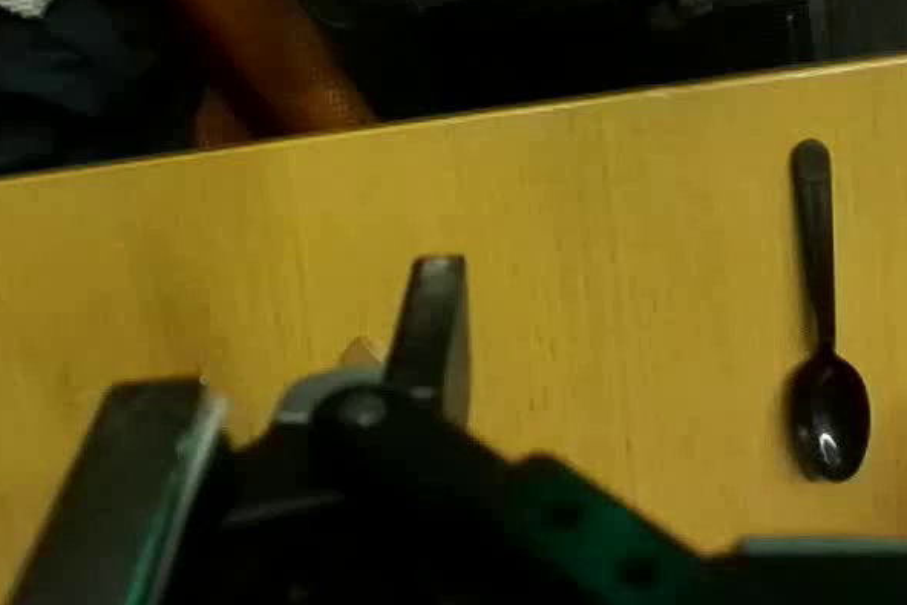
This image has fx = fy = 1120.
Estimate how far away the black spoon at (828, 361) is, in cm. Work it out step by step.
True size: about 15.1 cm
Opposite edges: (828, 156), (828, 480)
Size in the image = 480 - 156 = 324 px
Depth = focal length * true size / size in the image = 1120 * 15.1 / 324 = 52.2 cm
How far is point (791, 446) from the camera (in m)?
0.537
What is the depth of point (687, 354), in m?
0.531
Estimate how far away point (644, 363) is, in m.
0.531
